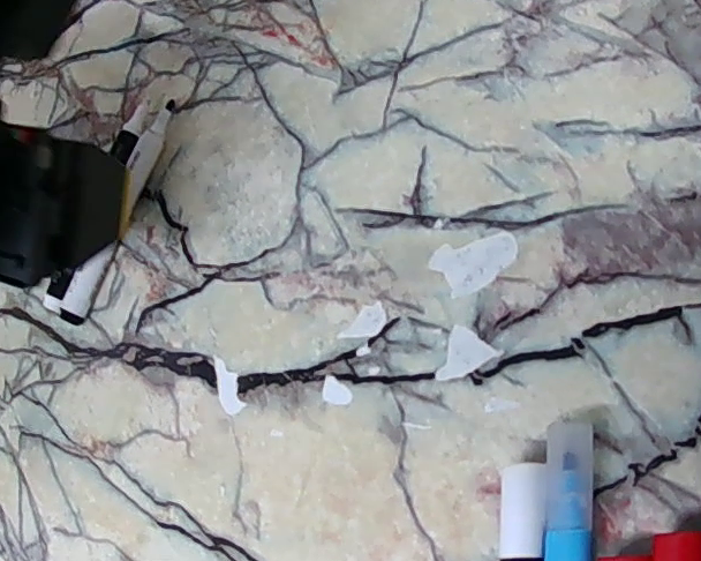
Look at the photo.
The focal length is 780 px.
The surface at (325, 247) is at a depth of 33.7cm.
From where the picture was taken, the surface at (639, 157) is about 27.0cm away.
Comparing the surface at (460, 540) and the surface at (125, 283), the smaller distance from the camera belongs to the surface at (460, 540).
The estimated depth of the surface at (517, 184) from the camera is 29.6cm.
